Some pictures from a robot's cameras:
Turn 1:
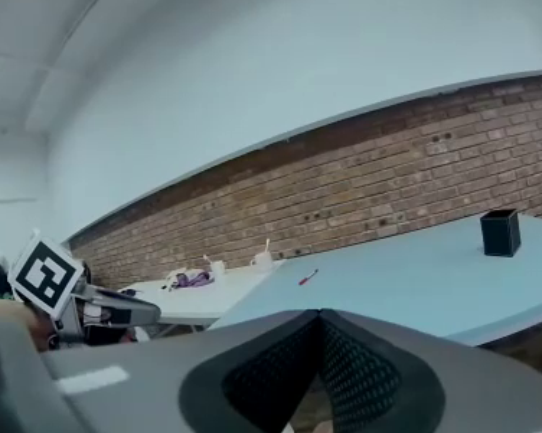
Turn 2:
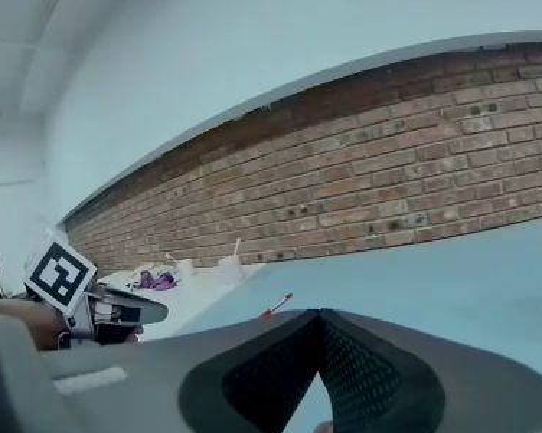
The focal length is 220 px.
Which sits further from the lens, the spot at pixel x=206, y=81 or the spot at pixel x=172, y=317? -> spot at pixel x=206, y=81
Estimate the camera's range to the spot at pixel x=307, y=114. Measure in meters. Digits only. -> 0.79
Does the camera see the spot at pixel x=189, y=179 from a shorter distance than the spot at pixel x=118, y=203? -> yes
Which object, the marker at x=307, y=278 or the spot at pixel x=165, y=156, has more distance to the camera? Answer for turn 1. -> spot at pixel x=165, y=156
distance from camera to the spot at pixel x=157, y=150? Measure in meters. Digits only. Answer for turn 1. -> 1.48
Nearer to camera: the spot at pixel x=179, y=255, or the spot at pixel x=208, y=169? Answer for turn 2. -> spot at pixel x=208, y=169
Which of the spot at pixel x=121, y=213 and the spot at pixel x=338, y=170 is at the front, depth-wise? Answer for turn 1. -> spot at pixel x=338, y=170
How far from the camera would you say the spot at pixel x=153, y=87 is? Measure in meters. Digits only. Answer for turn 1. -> 1.45
